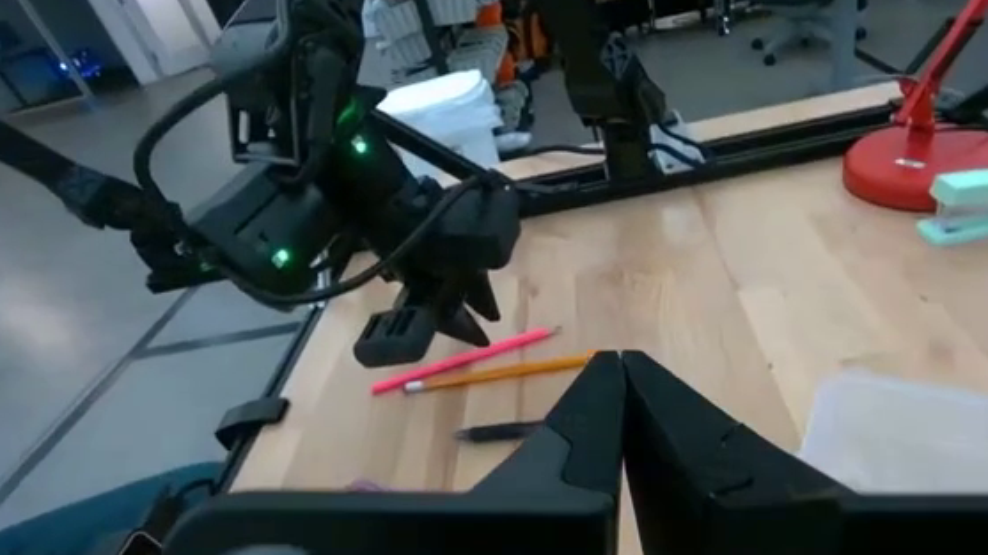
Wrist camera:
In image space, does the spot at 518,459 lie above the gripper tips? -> no
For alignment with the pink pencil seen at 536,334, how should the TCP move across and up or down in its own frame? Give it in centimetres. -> 3.3 centimetres left; 17.0 centimetres down
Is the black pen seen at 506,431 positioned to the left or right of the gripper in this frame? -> left
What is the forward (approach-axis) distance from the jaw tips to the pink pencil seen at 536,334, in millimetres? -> 358 millimetres
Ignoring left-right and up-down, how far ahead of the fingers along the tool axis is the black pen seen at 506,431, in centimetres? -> 25.6 centimetres
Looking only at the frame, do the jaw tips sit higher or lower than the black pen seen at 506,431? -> higher
